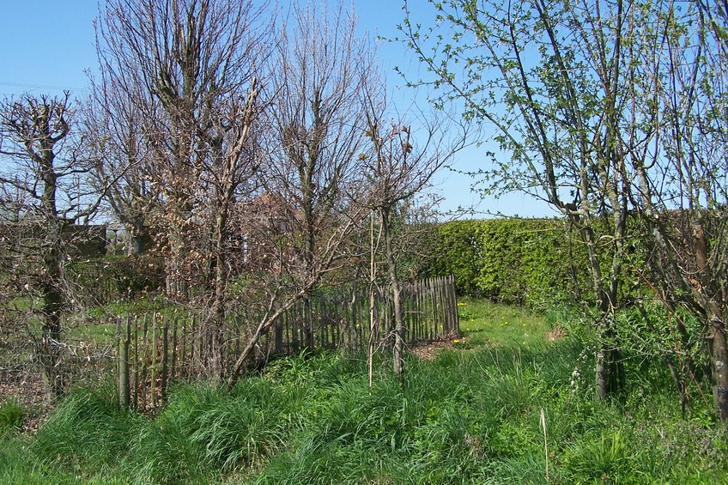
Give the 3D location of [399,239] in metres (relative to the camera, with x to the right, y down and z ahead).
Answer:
(0.52, -0.05, 8.84)

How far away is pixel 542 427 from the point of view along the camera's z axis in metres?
4.06

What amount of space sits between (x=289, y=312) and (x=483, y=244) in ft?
25.5

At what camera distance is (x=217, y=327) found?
6238mm

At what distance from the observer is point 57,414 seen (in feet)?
18.1

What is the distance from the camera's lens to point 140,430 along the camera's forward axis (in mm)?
5359

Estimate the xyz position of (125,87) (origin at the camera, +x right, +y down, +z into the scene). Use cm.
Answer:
(-521, -338, 1322)

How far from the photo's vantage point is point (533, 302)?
15.5ft

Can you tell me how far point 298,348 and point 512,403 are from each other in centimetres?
330

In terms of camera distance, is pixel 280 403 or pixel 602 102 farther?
pixel 280 403

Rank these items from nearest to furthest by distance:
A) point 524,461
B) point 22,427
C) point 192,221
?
point 524,461 < point 22,427 < point 192,221

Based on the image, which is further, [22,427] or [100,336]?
[100,336]

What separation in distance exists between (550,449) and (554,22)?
3081mm

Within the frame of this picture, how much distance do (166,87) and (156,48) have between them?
0.87 meters

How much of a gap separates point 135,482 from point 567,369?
11.5 ft

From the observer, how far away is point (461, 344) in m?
8.83

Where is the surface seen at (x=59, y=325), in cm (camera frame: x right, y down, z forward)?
(-318, 87, 631)

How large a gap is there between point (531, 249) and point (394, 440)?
8805 mm

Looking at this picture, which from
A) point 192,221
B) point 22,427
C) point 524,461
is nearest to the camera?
point 524,461

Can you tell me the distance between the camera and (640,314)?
16.9ft

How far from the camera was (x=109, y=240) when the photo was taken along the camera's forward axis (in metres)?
7.22

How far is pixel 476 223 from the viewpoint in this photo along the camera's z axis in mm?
14312

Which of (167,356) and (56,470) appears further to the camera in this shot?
(167,356)
